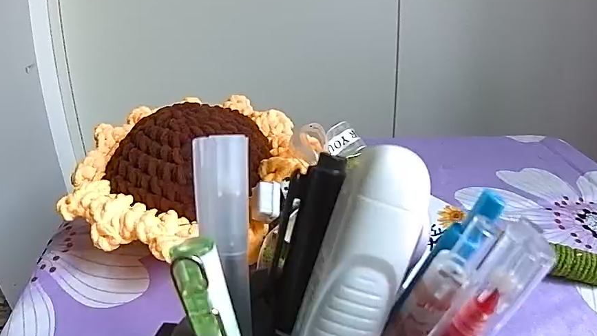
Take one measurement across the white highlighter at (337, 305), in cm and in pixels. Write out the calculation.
True size ≈ 1.7 cm
Edges: (305, 295), (385, 321)
Size in the image = √((385 - 305)² + (321 - 295)²) = 84 px
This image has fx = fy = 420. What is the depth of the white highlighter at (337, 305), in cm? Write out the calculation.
Depth = focal length × true size / size in the image = 420 × 1.7 / 84 = 8.5 cm
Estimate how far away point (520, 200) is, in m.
0.358
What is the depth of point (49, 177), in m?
0.558
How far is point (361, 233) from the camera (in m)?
0.077
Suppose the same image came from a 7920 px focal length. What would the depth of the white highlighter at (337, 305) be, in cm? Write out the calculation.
Depth = focal length × true size / size in the image = 7920 × 1.7 / 84 = 160.3 cm
